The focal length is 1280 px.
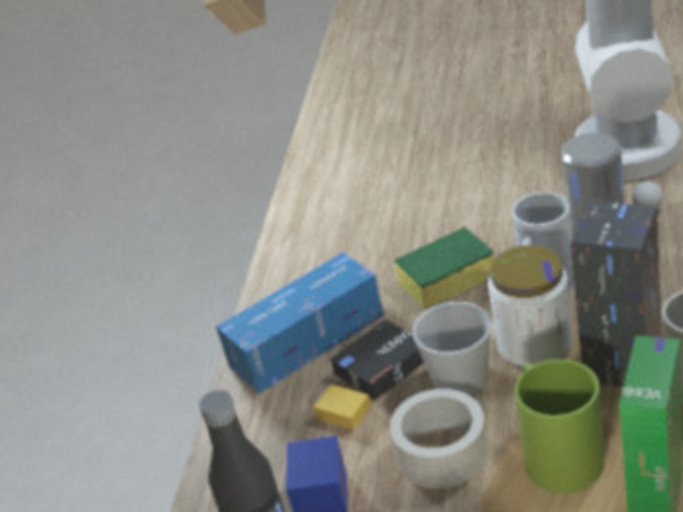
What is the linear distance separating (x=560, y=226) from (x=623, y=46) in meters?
0.275

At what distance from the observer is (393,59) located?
2.069 metres

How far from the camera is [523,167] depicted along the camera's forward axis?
175.7cm

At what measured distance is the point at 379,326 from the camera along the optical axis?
4.928ft

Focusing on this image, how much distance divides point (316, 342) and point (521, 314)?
258 millimetres

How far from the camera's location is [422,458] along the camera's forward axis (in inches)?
51.01

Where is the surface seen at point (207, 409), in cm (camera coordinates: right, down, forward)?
(-11.9, 13.6, 113.7)

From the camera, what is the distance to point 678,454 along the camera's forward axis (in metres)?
1.216

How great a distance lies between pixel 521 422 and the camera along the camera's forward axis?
1261 millimetres

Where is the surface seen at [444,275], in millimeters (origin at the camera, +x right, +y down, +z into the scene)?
(125, 24, 1536)

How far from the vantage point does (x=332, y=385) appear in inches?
56.94

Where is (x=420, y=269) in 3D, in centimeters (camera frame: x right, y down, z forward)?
(9.7, 1.7, 155.1)

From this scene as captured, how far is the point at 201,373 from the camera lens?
279.3 cm

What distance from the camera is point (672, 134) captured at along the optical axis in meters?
1.693
